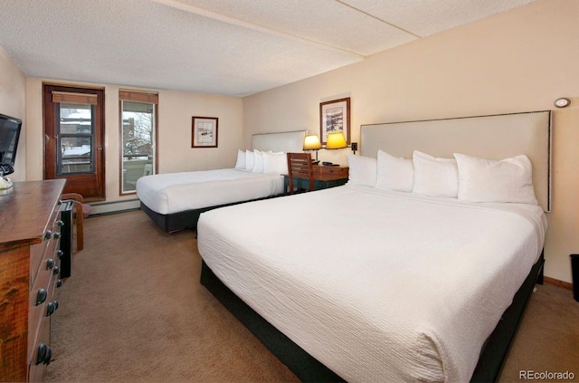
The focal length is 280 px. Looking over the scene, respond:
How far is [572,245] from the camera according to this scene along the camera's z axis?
7.97ft

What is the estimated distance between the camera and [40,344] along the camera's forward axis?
117 cm

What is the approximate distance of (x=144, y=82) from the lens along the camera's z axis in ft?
16.5

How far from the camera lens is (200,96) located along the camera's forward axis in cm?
619

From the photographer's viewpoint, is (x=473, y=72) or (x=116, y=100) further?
(x=116, y=100)

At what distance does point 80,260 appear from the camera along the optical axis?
3.02m

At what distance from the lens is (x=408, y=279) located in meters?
1.13

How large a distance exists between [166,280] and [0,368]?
5.82 feet

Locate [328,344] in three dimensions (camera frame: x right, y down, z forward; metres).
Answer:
(0.15, 0.60, 1.09)

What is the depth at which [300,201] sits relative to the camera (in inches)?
101

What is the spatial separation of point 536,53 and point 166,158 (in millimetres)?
5867

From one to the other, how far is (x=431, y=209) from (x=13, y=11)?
13.1 feet

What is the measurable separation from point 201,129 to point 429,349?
20.4ft

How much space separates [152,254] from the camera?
3236mm

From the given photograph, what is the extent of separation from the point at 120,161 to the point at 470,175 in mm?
5686

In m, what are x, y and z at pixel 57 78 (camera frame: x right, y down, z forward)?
(-3.81, -1.86, 4.59)

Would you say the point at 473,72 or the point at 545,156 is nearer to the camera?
the point at 545,156

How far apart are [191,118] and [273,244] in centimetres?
536

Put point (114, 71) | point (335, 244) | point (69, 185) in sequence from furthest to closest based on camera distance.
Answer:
point (69, 185), point (114, 71), point (335, 244)

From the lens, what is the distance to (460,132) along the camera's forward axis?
2.92 m

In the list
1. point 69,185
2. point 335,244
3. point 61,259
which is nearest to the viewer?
point 335,244

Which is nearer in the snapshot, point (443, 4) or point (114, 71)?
point (443, 4)

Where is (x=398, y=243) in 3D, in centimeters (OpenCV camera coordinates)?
(59, 28, 152)
